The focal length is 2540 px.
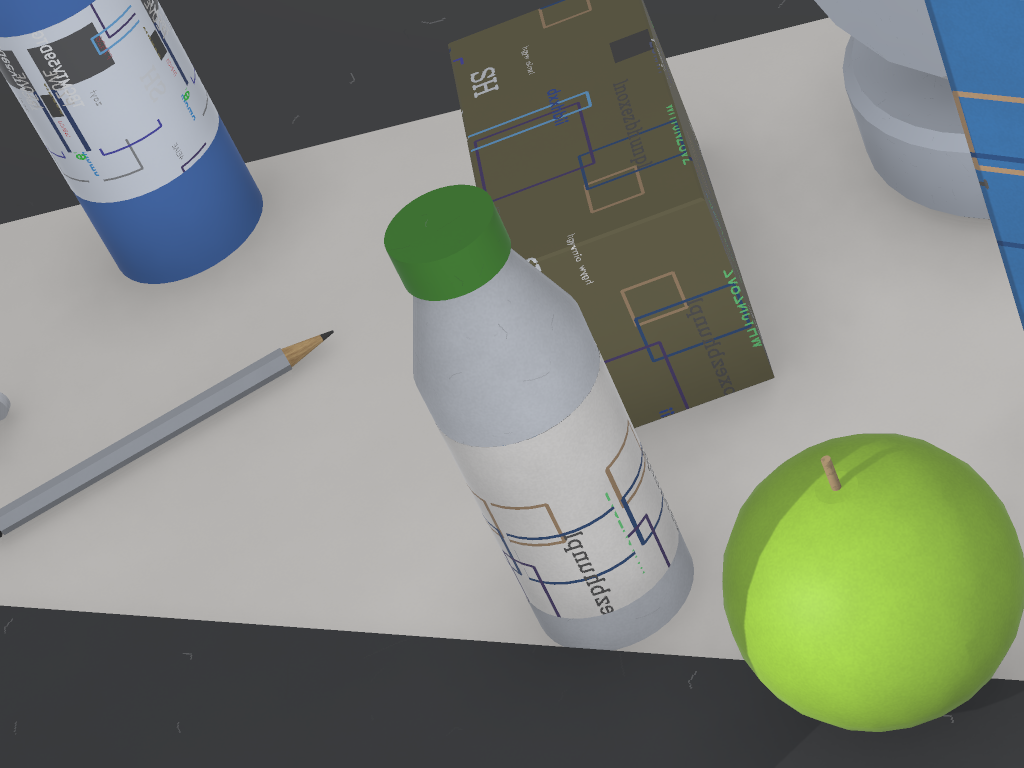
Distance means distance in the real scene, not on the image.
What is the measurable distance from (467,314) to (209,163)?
28.7cm

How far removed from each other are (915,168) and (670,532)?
0.158 m

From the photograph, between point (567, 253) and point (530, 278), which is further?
point (567, 253)

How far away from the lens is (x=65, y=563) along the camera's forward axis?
0.833 metres

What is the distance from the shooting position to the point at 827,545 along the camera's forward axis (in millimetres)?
619

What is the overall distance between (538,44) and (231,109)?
13.88 inches

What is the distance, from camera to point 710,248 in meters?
0.742

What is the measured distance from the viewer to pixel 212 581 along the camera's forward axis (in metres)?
0.801

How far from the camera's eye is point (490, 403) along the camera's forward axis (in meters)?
0.657

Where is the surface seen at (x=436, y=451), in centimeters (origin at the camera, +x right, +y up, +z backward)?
(-2.4, -2.1, -80.8)

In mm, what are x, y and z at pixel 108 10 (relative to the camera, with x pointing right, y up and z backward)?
(-137, 127, -863)

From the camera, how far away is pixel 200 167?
90.8 centimetres

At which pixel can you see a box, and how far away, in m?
[611,197], 0.746 m

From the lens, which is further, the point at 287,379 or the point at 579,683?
the point at 287,379

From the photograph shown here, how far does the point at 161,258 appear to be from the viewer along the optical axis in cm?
92.2

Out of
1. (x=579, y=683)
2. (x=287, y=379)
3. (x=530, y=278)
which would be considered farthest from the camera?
(x=287, y=379)

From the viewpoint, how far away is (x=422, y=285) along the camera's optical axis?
644 mm

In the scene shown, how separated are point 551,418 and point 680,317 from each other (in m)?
0.106
